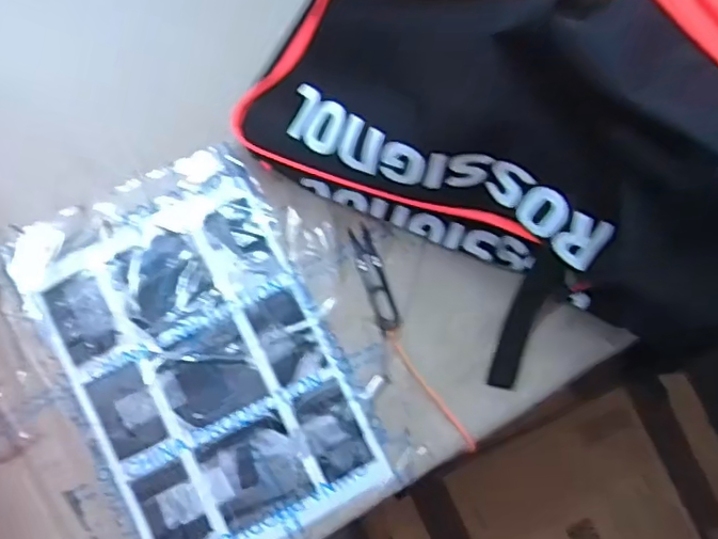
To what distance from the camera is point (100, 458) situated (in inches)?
19.79

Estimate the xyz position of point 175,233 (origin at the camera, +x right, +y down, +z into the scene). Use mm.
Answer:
(-163, -32, 553)

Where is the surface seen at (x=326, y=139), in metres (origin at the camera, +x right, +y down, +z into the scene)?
(-0.025, -0.100, 0.497)

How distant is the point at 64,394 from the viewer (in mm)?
509

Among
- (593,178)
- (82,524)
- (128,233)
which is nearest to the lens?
(593,178)

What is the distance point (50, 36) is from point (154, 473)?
1.326 feet

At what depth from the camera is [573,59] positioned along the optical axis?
1.335 feet

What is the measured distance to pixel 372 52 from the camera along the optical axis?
0.482 m

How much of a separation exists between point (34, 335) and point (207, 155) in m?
0.218

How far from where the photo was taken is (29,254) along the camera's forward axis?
52.4 centimetres

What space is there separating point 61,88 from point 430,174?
0.350m

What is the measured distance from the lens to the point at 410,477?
0.536m

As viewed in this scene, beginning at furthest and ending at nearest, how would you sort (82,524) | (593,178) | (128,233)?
(128,233)
(82,524)
(593,178)

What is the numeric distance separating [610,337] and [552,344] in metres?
0.052

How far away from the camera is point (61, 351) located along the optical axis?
20.24 inches

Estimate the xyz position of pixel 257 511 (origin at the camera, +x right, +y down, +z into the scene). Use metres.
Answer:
(-0.085, 0.203, 0.514)

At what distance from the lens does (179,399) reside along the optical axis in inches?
20.61

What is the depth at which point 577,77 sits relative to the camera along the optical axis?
411 mm

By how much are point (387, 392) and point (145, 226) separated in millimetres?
258

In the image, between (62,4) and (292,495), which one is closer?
(292,495)

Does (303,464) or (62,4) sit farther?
(62,4)

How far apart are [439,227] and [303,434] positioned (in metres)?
0.214
